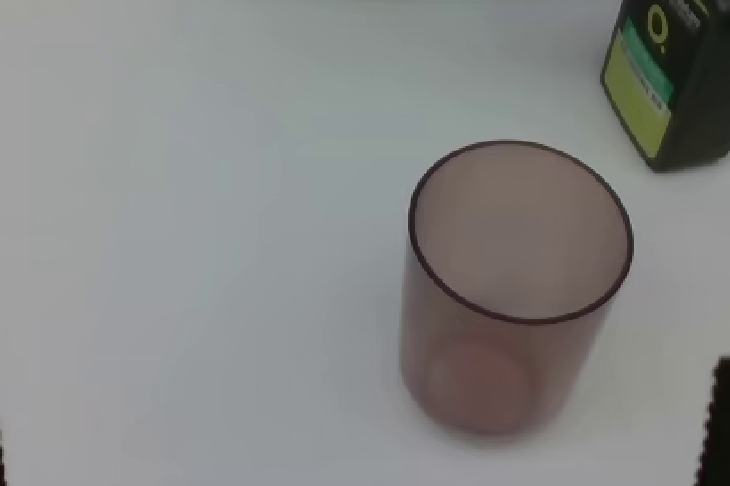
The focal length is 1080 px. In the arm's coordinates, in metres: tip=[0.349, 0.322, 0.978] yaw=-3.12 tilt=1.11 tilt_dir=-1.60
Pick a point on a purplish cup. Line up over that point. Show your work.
Purplish cup: at (515, 289)
Spot straight below the gripper: below the image
Error right in the image ≈ 0.089 m
Error up in the image ≈ 0.154 m
Image right, in the arm's axes = (cos(yaw), sin(yaw)) = (cos(-3.12), sin(-3.12)) = (-1.000, -0.022)
Image up, in the arm's axes = (-sin(yaw), cos(yaw)) = (0.022, -1.000)
Move = error right * image right + error up * image up = 0.089 * (-1.000, -0.022) + 0.154 * (0.022, -1.000) = (-0.086, -0.156) m
Goal = tip + move = (0.349, 0.322) + (-0.086, -0.156) = (0.263, 0.166) m
Length of the move = sqrt((-0.086)^2 + (-0.156)^2) = 0.178 m
Already lined up (within 0.02 m)? 0.178 >= 0.02, so no
